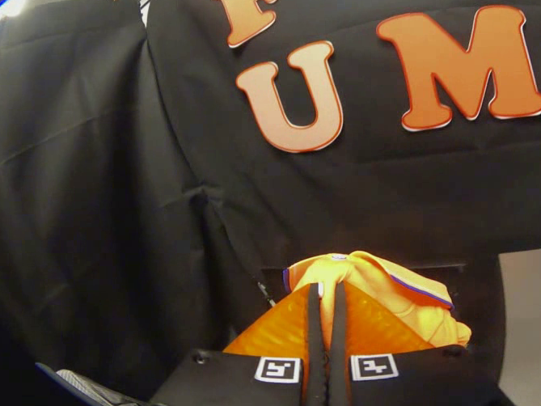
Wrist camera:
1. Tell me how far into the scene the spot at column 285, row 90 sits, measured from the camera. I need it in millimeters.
Estimated at 665 millimeters.
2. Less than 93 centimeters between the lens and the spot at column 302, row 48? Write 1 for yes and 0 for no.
1
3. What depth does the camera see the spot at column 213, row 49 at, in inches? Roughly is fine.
Close to 28 inches.
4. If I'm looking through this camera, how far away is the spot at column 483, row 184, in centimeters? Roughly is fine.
It's about 50 centimeters away.
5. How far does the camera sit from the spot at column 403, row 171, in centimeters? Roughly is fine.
Depth: 61 centimeters.
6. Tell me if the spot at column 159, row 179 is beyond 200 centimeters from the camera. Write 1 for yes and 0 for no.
0
